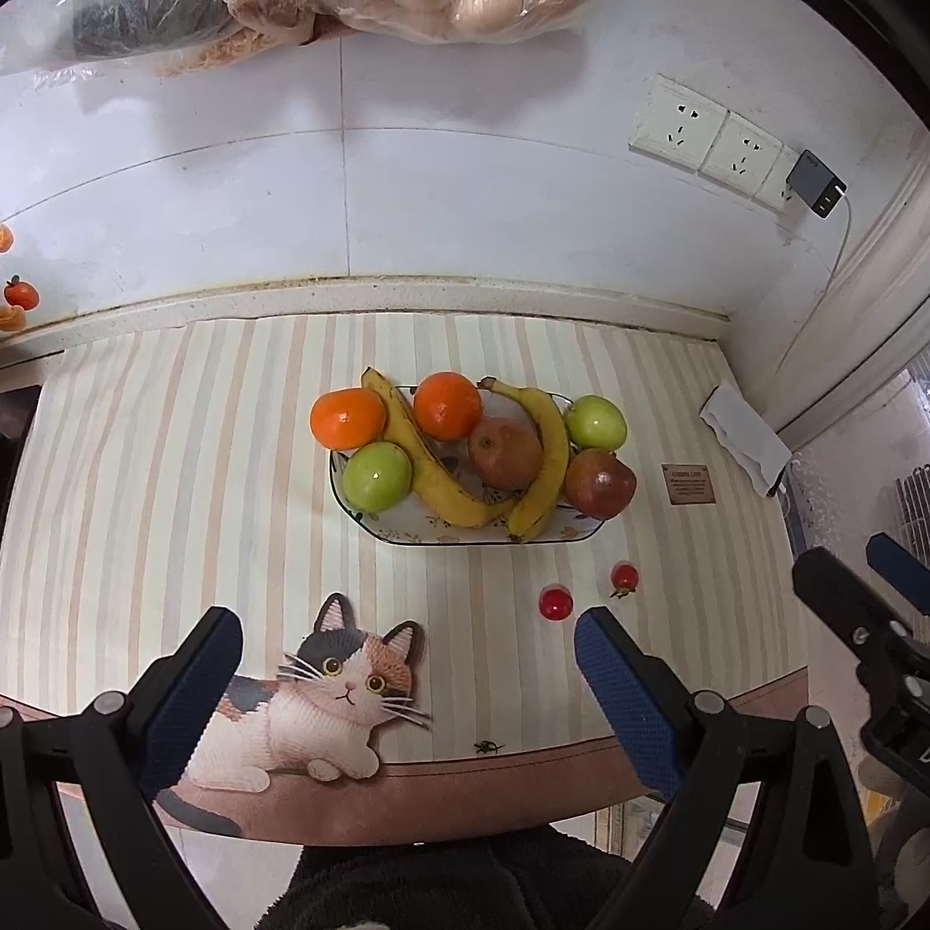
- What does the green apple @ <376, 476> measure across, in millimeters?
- I'd estimate 59 mm.
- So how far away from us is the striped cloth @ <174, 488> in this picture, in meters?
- 0.398 m or so.
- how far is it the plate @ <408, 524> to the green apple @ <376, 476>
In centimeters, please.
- About 6.2 cm, straight-line.
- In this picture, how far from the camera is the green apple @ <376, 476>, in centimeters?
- That's 34.8 cm.
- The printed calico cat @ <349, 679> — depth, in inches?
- Roughly 13.5 in from the viewpoint.
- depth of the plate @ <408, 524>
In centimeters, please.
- It's about 38.6 cm away.
